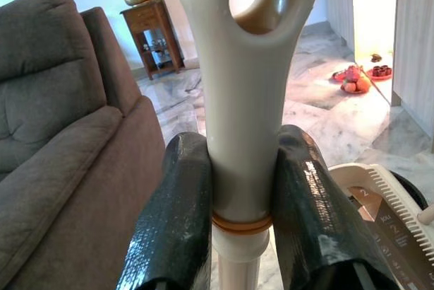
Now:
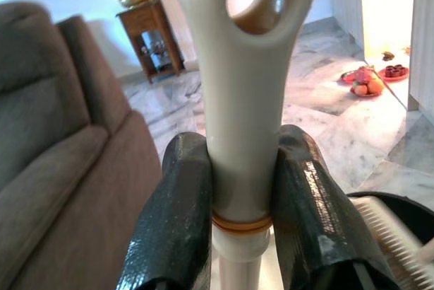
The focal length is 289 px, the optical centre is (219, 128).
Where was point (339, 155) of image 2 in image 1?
[328, 144]
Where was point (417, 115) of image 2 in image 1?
[399, 110]
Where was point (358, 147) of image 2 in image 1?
[346, 136]
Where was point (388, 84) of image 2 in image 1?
[374, 82]
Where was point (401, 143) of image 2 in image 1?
[384, 134]
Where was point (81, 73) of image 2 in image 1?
[101, 58]
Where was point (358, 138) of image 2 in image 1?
[346, 129]
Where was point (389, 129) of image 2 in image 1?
[374, 122]
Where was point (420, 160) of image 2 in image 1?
[399, 148]
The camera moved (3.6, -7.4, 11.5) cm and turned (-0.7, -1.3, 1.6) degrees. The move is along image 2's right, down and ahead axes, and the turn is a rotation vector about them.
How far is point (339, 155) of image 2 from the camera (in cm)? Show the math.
Match in image 1: (328, 144)
Lens distortion: small
Corrected for the turn = (328, 144) rotated by (0.7, 1.3, -1.6) degrees = (336, 137)
Parallax in y = 137 - 155 = -18 px
Pixels from centre = 137 - 128 = 9 px
Depth = (focal length * move down - pixels from centre * move ahead) / parallax = (289 * (-7.4) - 9 * 11.5) / (-18) = (-2138.6 - 103.5) / (-18) = -2242.1 / (-18) = 124.6 cm
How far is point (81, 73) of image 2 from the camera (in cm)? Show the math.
Match in image 1: (101, 58)
Lens distortion: small
Corrected for the turn = (101, 58) rotated by (0.7, 1.3, -1.6) degrees = (106, 58)
Parallax in x = 106 - 81 = 25 px
Pixels from centre = 106 - 219 = -113 px
Depth = (focal length * move right - pixels from centre * move ahead) / parallax = (289 * 3.6 - (-113) * 11.5) / 25 = (1040.4 - (-1299.5)) / 25 = 2339.9 / 25 = 93.6 cm
